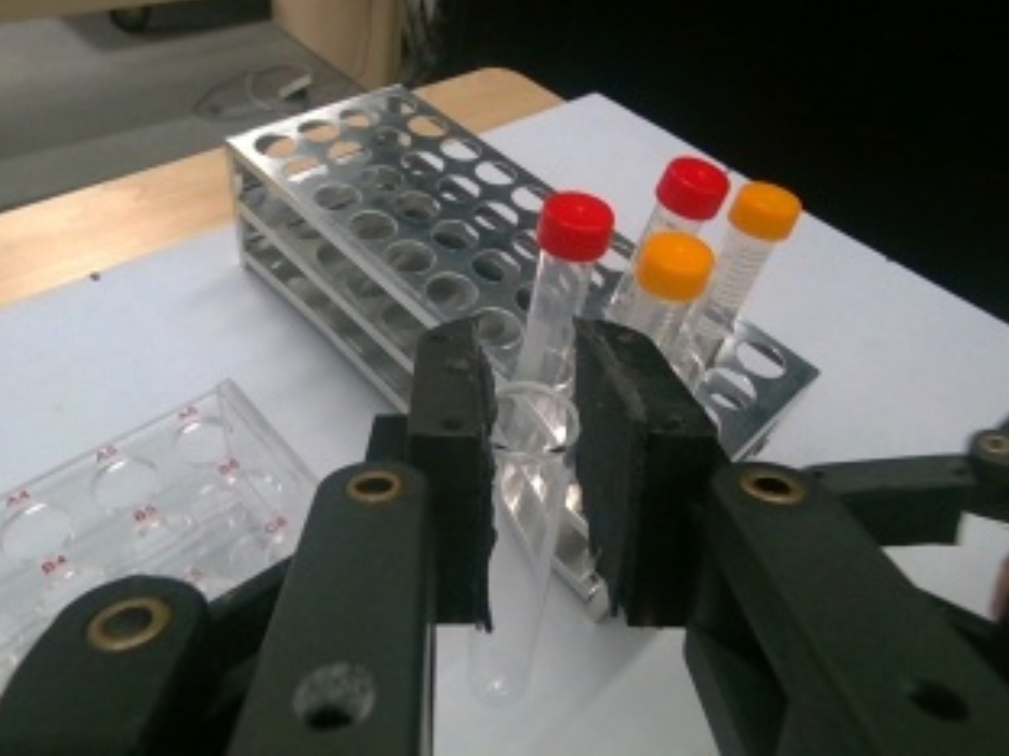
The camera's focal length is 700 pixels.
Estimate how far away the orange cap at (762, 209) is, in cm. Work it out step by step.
Actual size ≈ 2.0 cm
Endpoints: (739, 198), (794, 225)
Apparent size = √((794 - 739)² + (225 - 198)²) = 61 px
Distance = focal length · actual size / apparent size = 700 · 2.0 / 61 = 23.0 cm
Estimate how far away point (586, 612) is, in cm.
25.7
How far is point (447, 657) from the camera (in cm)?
24.1
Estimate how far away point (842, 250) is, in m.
0.446
